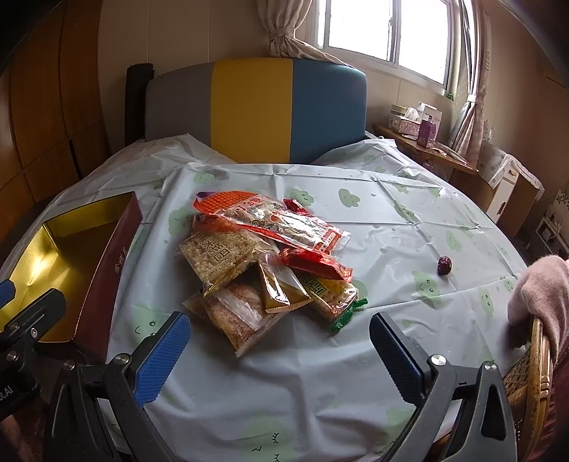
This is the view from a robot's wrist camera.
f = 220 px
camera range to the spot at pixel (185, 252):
0.25 metres
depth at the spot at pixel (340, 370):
0.17 metres
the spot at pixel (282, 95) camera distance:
0.81 metres
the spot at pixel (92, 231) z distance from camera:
0.30 metres
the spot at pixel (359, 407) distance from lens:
0.14 metres
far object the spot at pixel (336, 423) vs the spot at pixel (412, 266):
The spot at pixel (412, 266)
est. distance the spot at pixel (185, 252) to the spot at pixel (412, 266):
0.31 metres
